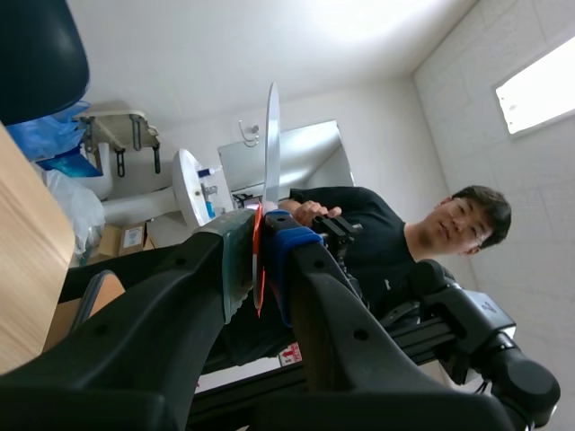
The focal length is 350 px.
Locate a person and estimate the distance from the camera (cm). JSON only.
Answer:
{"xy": [386, 233], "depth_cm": 108.0}

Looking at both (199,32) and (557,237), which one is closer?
(199,32)

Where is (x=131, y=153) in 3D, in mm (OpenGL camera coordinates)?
(-1192, 439, -2572)

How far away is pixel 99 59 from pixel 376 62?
1.624 metres

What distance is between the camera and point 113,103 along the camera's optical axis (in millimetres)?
1998

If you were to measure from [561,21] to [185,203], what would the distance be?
2.144 metres

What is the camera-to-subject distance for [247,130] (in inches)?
101.50

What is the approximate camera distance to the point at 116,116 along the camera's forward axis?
2.060 metres

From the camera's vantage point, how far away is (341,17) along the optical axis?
1747 millimetres

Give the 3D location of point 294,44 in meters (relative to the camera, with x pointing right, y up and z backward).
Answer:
(0.004, 0.906, -1.870)

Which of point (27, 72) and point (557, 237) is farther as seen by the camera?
point (557, 237)

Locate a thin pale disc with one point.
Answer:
(271, 135)

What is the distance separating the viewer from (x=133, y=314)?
2.67 inches

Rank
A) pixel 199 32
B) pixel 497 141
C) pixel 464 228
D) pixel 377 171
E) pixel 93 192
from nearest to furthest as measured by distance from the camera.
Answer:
pixel 464 228 < pixel 199 32 < pixel 497 141 < pixel 93 192 < pixel 377 171

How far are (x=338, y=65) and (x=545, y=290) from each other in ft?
6.014

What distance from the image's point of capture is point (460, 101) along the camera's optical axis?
2.233 m

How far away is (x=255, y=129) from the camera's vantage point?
2595 mm

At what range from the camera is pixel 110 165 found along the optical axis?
251.7 centimetres

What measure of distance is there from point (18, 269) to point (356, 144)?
239.9cm
